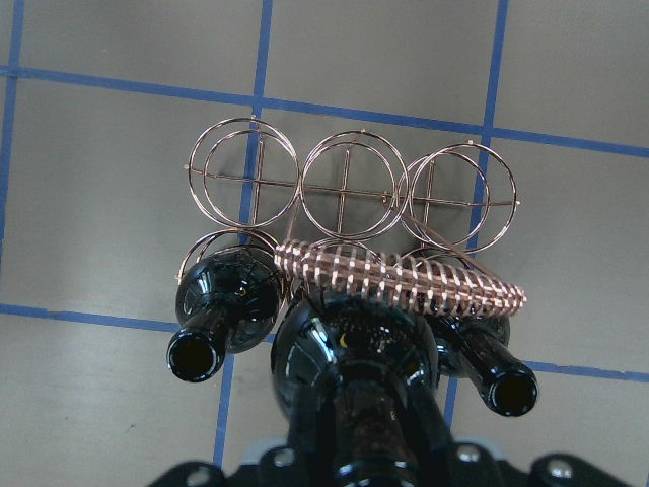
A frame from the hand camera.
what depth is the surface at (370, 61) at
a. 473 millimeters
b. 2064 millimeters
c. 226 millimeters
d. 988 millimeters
a

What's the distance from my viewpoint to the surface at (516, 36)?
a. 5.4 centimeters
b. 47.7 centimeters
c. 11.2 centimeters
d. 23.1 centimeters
b

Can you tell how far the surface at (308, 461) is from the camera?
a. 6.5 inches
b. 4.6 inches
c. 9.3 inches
b

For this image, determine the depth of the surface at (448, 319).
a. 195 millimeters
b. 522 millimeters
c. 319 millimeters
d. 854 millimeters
c

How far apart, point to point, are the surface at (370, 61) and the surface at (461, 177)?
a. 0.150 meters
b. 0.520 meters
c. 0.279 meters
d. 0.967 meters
a

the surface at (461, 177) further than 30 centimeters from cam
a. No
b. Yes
b

